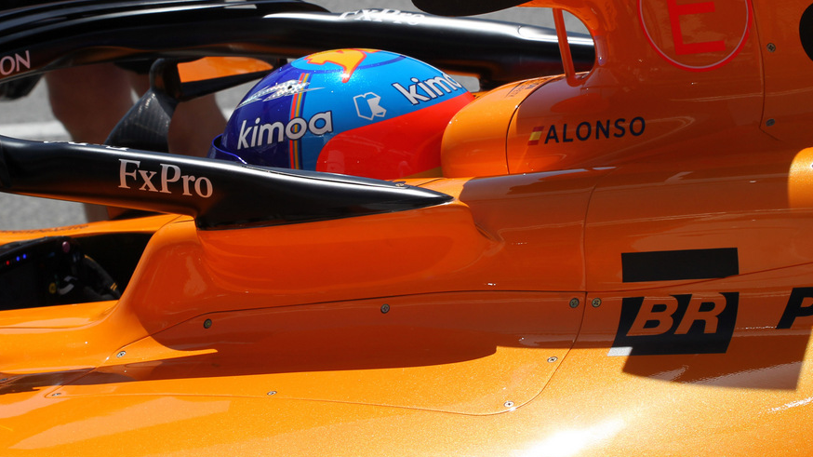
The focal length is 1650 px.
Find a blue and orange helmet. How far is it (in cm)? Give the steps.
Location: (345, 116)
Edge pixels: (212, 142), (472, 100)
Apparent size = sqrt((472 - 212)**2 + (142 - 100)**2) = 263 px
True size ~ 30.8 cm
Distance from the camera = focal length * true size / apparent size = 1650 * 30.8 / 263 = 193.2 cm
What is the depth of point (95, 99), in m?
2.666
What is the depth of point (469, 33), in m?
2.177
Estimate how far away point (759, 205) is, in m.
1.558
